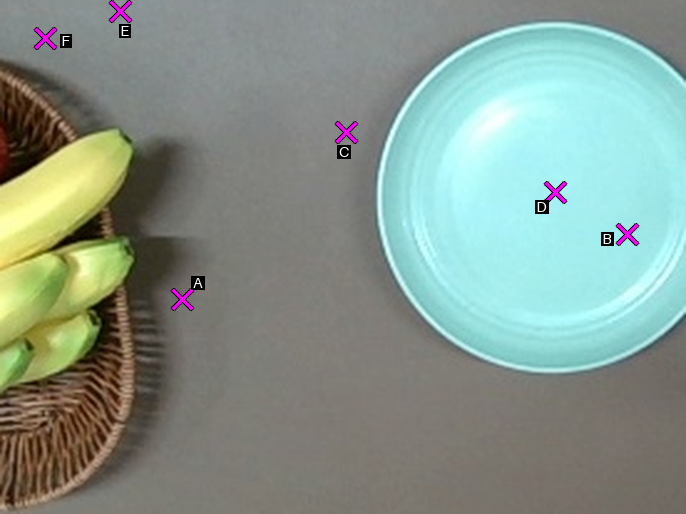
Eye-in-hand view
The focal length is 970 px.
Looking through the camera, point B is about 545 mm away.
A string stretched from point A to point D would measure 240 mm.
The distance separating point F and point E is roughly 49 mm.
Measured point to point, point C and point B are 176 mm apart.
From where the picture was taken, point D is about 552 mm away.
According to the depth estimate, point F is 608 mm from the camera.
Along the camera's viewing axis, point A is 620 mm out.
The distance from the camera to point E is 596 mm.
